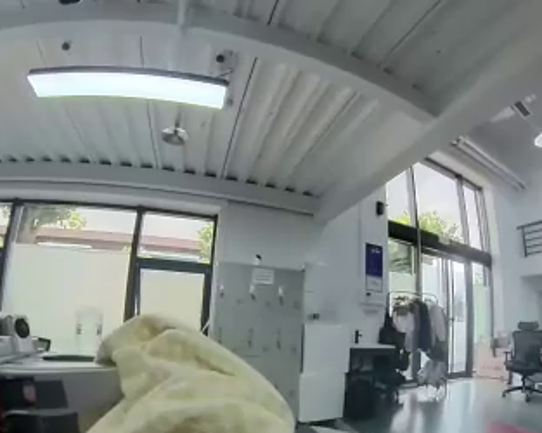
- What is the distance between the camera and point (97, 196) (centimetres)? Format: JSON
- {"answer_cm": 288.8}
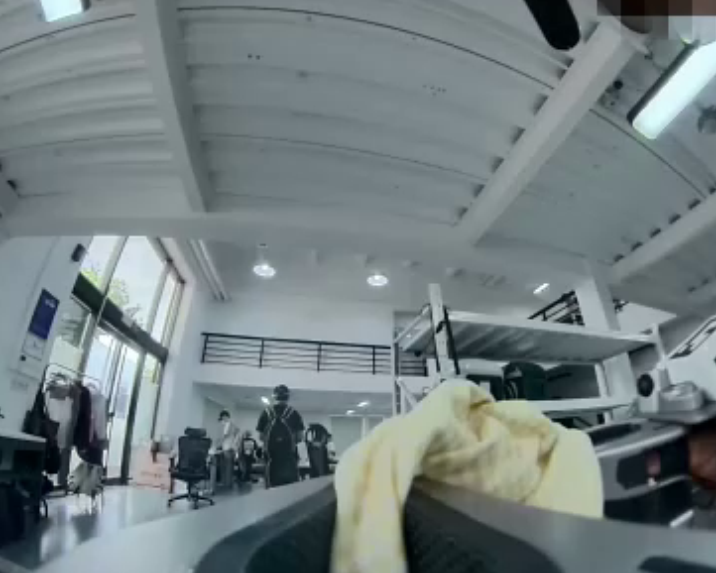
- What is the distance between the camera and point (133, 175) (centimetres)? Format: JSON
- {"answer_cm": 182.6}
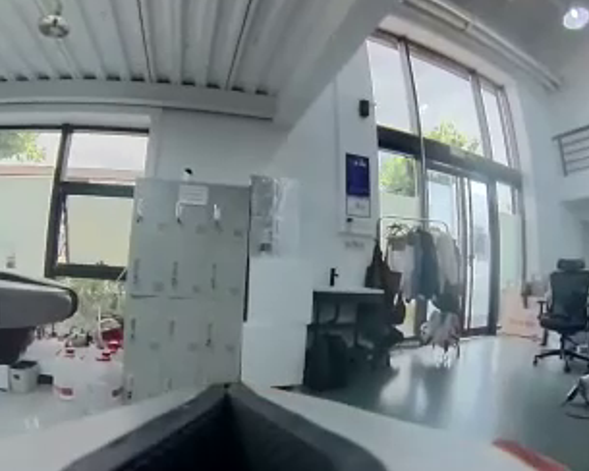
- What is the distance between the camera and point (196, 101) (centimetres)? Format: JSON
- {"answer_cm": 252.4}
